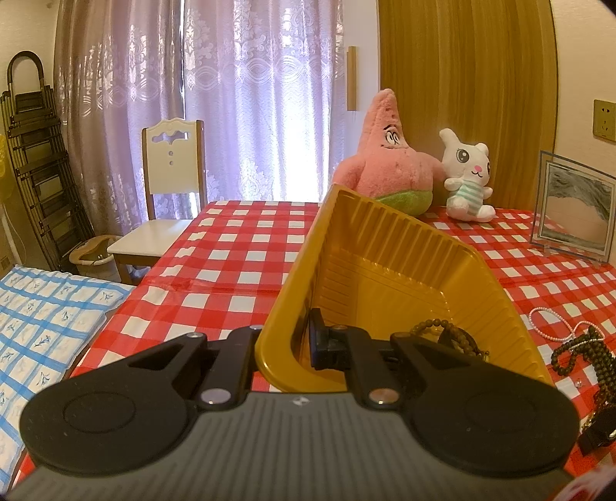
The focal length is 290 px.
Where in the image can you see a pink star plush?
[389,162]

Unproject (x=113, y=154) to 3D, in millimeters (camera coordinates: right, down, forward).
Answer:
(-1123, -536, 1401)

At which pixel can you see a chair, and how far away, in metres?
(172,175), 1.365 metres

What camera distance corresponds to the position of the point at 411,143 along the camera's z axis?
0.54 m

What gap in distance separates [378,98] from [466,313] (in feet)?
1.33

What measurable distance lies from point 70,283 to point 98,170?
3.412 ft

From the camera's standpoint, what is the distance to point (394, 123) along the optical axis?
0.48 m

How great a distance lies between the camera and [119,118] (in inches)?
51.30

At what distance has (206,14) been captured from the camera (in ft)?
3.50

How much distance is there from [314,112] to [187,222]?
0.86 meters

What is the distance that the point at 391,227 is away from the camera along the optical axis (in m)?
0.31

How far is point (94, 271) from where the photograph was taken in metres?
1.35

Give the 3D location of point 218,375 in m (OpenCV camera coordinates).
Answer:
(-0.021, 0.034, 0.066)

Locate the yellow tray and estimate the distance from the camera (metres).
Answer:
(389, 270), 0.321 metres

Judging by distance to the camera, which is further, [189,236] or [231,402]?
[189,236]

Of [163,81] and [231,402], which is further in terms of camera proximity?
[163,81]

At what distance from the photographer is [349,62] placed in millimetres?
797

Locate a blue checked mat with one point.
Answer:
[42,320]

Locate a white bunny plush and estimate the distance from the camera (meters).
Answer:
[466, 177], 0.478 meters

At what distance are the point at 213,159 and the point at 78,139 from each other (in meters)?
1.06

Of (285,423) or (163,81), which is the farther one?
(163,81)

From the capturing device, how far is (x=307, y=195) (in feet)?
4.93
